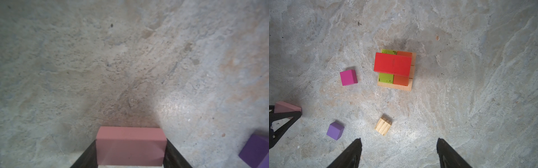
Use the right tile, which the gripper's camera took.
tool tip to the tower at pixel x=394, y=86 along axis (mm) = 121
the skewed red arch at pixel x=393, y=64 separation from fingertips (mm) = 106
